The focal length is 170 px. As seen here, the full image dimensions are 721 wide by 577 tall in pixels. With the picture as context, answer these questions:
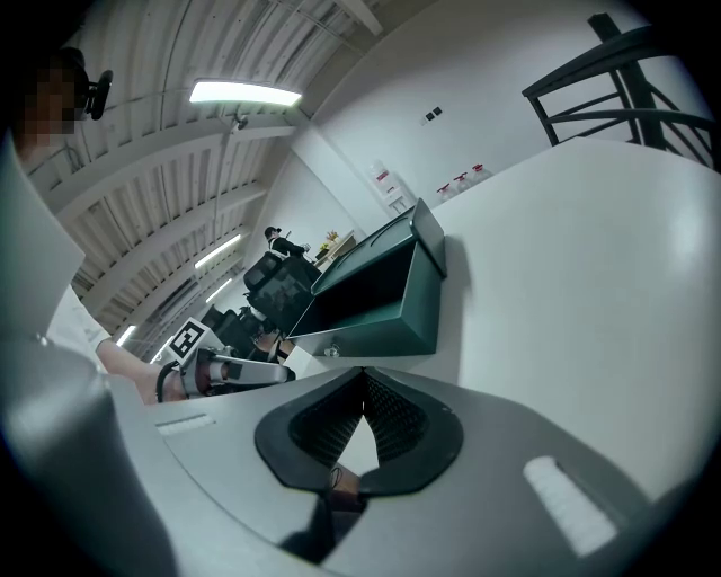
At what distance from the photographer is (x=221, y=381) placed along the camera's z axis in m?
0.146

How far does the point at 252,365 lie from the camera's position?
0.168 metres

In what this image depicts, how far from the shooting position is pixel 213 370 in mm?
150

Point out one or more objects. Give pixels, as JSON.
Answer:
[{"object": "box", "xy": [377, 308]}]

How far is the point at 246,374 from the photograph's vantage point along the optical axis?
15.9 centimetres

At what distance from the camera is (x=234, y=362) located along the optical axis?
0.161m

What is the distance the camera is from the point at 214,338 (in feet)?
0.631
